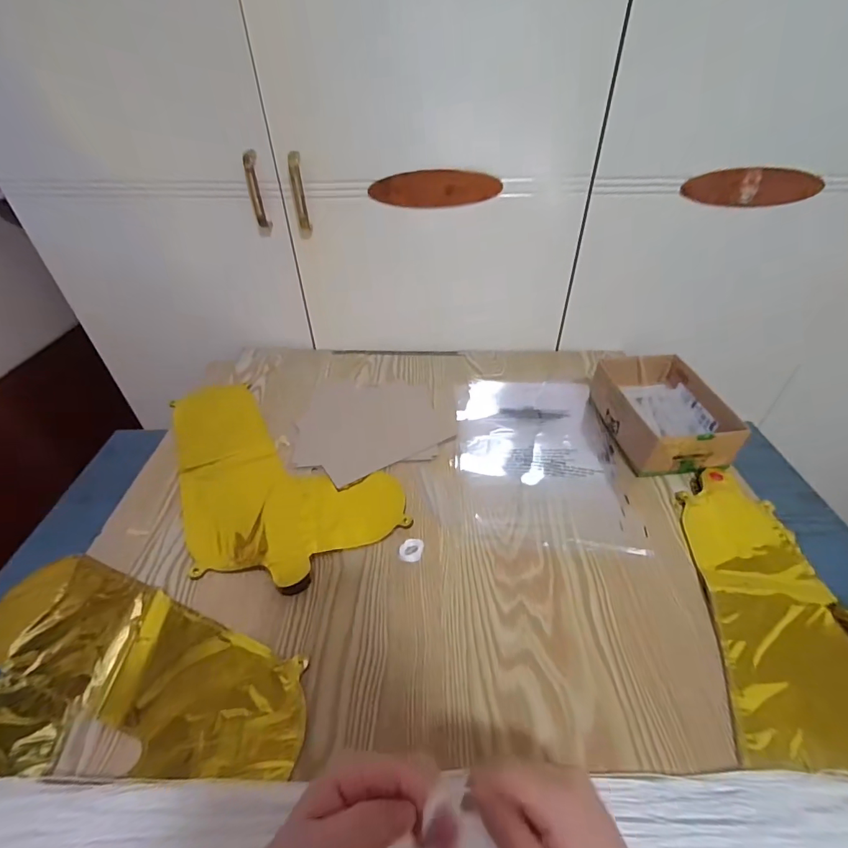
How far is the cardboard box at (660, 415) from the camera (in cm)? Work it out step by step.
Edges: (602, 424), (745, 424)
Physical span: about 20.0 cm
Apparent span = 745 - 602 = 143 px
Focal length: about 420 px
Distance = focal length * physical span / apparent span = 420 * 20.0 / 143 = 58.7 cm
